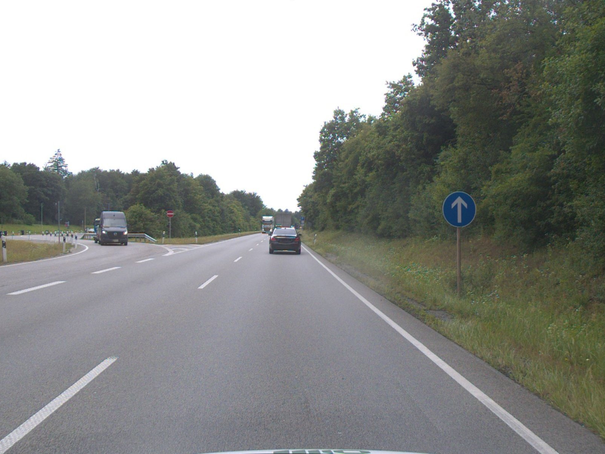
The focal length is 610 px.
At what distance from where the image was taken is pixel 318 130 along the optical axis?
221 ft

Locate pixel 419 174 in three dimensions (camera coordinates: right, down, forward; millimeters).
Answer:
(6174, -2618, 32474)

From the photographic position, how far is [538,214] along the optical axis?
16.5m

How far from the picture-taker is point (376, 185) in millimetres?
43584

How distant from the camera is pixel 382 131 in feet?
138

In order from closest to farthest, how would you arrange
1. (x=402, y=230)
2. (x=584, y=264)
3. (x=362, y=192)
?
(x=584, y=264)
(x=402, y=230)
(x=362, y=192)

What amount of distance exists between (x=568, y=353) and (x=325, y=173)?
5833 cm

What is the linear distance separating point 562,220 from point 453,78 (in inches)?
273

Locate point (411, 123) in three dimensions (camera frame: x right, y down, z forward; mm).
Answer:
(6263, -5679, 35089)

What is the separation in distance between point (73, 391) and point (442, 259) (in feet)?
61.4

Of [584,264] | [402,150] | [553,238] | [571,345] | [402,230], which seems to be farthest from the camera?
[402,230]

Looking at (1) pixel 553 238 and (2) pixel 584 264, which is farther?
(1) pixel 553 238

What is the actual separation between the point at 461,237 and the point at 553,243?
7.94 meters

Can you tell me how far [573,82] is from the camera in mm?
12086

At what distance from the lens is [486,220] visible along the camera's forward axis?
2330 centimetres

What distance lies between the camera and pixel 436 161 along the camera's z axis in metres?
29.9

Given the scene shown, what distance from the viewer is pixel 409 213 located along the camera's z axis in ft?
105

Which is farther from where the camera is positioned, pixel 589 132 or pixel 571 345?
pixel 589 132

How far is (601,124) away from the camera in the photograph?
1250 cm

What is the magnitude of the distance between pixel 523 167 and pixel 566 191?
1.92 meters

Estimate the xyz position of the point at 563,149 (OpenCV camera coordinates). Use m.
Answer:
(6.37, -1.80, 15.05)

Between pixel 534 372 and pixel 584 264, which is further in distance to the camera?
pixel 584 264

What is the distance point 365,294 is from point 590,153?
538 cm
